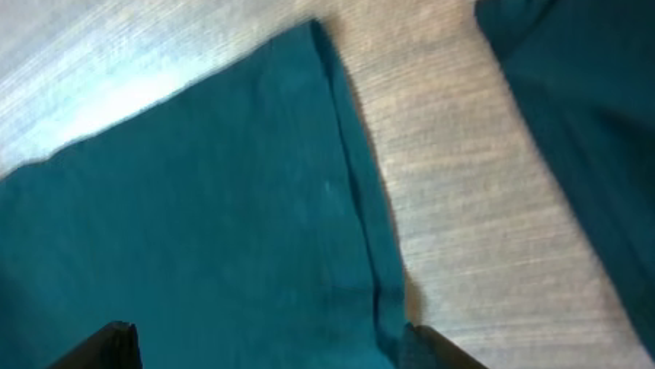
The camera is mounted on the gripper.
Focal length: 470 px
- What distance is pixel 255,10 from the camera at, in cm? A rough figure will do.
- 22 cm.
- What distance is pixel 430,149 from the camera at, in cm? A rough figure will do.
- 21 cm.
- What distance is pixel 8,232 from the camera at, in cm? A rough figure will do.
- 32 cm.
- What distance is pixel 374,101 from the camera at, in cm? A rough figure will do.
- 21 cm.
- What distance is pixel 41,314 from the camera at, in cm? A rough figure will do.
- 32 cm.
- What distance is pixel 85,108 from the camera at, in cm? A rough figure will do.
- 27 cm.
